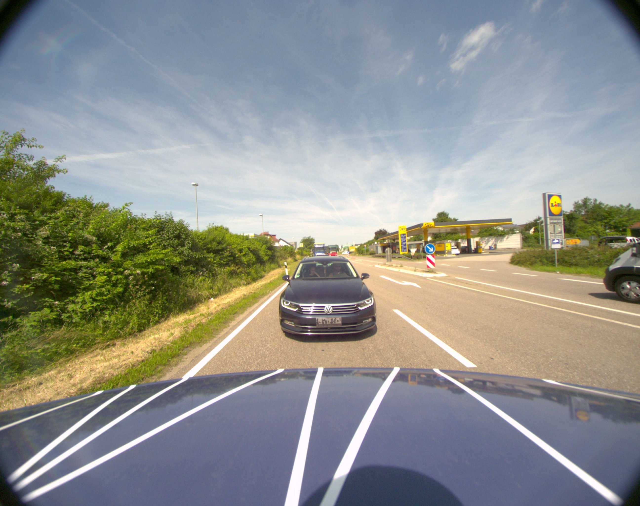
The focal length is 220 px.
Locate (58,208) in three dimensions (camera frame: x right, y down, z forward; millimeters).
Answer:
(-8226, -1458, 7024)

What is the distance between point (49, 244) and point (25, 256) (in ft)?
3.90

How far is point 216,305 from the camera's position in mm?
8590

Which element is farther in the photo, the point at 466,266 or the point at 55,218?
the point at 466,266

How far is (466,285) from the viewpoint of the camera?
9.90m

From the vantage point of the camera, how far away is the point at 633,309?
573cm

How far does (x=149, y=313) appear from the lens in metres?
6.77

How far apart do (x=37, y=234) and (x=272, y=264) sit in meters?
20.6

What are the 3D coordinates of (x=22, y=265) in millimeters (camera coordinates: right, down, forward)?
(-7347, 237, 5519)

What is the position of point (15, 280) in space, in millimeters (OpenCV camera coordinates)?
(-6644, 550, 4879)

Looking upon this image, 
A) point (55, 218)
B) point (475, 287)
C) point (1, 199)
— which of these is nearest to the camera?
point (55, 218)

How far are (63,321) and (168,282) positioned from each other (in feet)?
9.47

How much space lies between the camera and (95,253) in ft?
19.9

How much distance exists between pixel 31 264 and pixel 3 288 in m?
0.80

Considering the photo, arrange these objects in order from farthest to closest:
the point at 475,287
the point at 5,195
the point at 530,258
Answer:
the point at 530,258 > the point at 475,287 > the point at 5,195

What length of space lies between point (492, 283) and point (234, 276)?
1433 centimetres

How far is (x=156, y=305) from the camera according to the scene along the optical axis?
7.04m

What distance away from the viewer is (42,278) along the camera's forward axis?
5.21 meters

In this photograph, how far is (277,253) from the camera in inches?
1150

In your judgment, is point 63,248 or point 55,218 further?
point 63,248

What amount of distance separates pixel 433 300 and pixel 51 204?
1197 centimetres

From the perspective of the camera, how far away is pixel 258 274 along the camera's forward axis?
58.6 ft

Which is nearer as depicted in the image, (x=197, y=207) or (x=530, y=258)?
(x=530, y=258)
